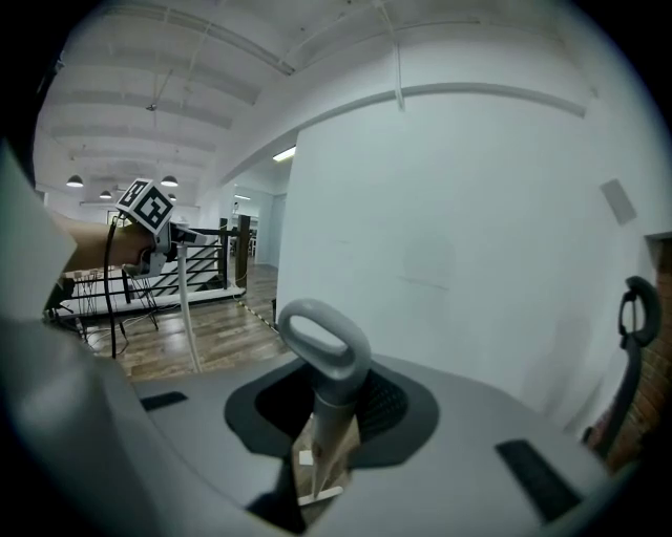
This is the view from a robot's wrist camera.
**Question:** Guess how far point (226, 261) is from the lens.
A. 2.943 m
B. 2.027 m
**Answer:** B. 2.027 m

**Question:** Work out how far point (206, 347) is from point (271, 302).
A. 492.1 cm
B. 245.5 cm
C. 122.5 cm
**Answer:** C. 122.5 cm

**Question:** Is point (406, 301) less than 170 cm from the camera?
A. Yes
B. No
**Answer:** A. Yes

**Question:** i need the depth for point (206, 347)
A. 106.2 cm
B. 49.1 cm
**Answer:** A. 106.2 cm

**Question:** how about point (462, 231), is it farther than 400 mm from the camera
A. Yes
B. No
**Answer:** A. Yes

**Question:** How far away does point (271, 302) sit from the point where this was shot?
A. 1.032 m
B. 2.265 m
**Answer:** B. 2.265 m

